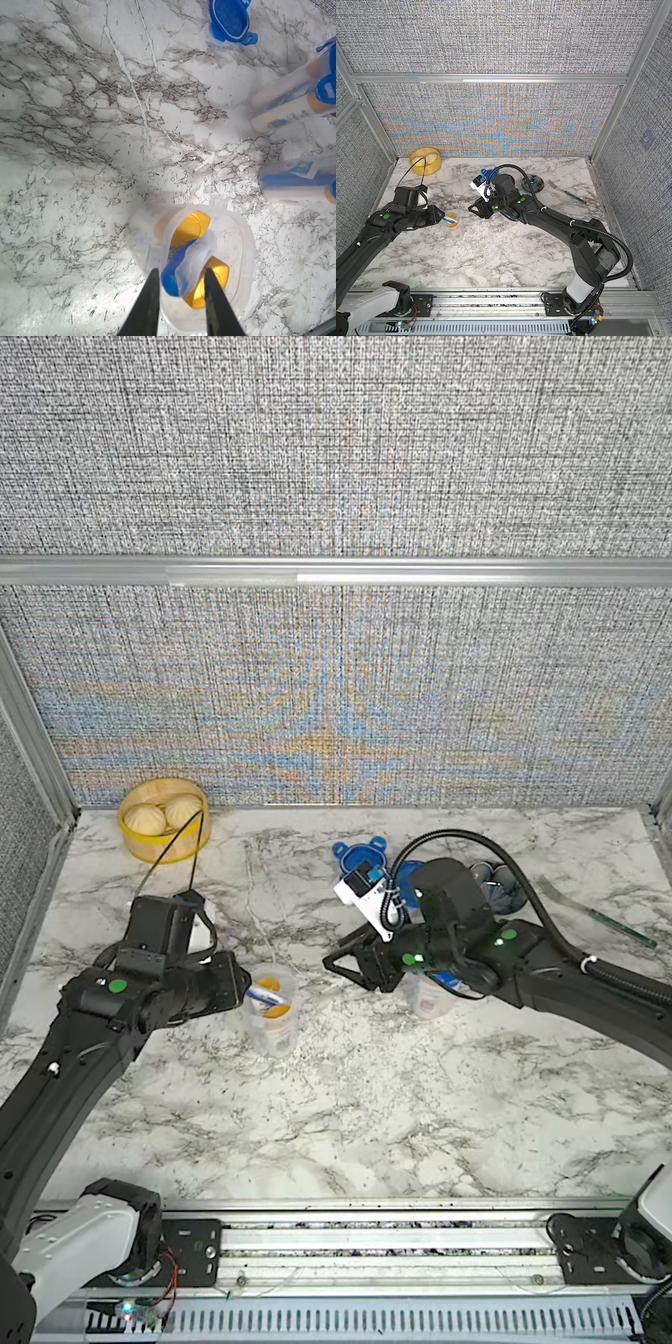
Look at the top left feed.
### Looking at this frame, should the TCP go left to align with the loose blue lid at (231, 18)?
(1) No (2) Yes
(1)

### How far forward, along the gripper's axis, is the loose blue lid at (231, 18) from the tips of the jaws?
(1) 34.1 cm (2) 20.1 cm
(1)

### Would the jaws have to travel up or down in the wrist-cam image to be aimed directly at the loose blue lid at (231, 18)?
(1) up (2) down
(1)

